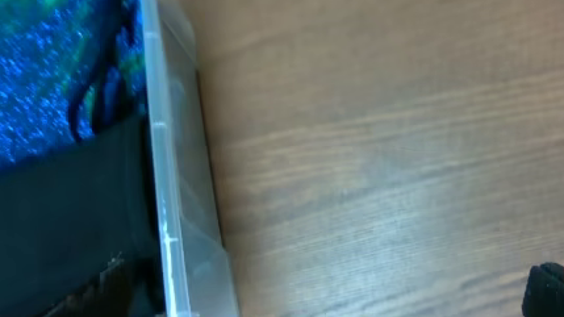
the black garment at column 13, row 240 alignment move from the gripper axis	left: 203 mm / down: 107 mm
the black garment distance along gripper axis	144 mm
